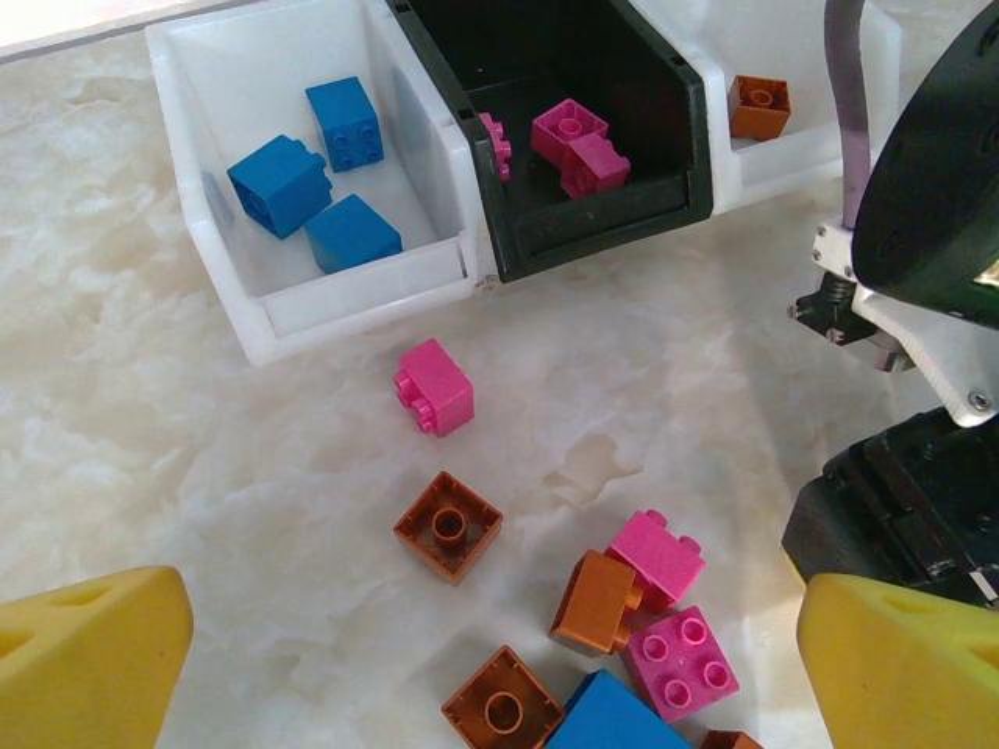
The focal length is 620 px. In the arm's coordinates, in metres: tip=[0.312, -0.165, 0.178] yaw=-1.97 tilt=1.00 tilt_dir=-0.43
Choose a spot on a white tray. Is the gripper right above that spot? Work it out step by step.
White tray: pixel (194, 141)
Where the gripper would land: (474, 687)
Error right in the picture ≈ -0.132 m
Error up in the picture ≈ 0.216 m
Picture right, in the arm's axes = (cos(yaw), sin(yaw)) = (cos(-1.97), sin(-1.97)) = (-0.389, -0.921)
Picture up, in the arm's axes = (-sin(yaw), cos(yaw)) = (0.921, -0.389)
Move = error right * picture right + error up * picture up = -0.132 * (-0.389, -0.921) + 0.216 * (0.921, -0.389) = (0.250, 0.038) m
Target = tip + move = (0.312, -0.165) + (0.250, 0.038) = (0.562, -0.127) m
Length of the move = sqrt(0.250^2 + 0.038^2) = 0.253 m
Lined up (within 0.02 m)? 0.253 >= 0.02, so no
